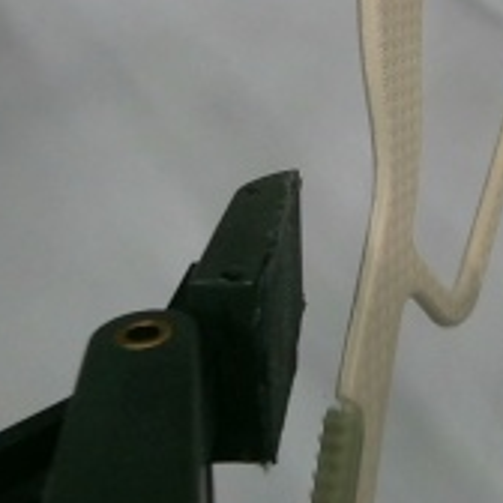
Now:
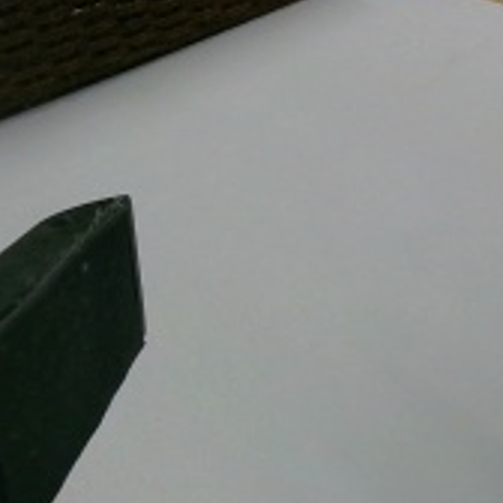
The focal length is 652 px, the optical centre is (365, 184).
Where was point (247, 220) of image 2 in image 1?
[430, 77]
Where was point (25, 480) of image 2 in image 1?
on the gripper
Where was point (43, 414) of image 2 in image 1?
on the gripper
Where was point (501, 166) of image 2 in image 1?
out of view
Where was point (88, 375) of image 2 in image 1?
on the gripper
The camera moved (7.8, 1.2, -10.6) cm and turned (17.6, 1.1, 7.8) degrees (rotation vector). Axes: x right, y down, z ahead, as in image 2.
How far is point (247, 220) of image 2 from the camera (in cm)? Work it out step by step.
Same point in image 1: (430, 77)
Lens distortion: small
Without the rotation = (430, 77) rotated by (-17.6, -1.1, -7.8) degrees = (416, 271)
Disparity in x = 416 - 247 = 169 px
Pixels from centre = 416 - 365 = 51 px
Depth = (focal length * move right - pixels from centre * move ahead) / disparity = (652 * 7.8 - 51 * (-10.6)) / 169 = (5085.6 - (-540.6)) / 169 = 5626.2 / 169 = 33.3 cm
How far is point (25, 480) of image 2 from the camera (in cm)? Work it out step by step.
Same point in image 1: it moves with the camera, so can't triangulate
Estimated depth ≈ 6.6 cm
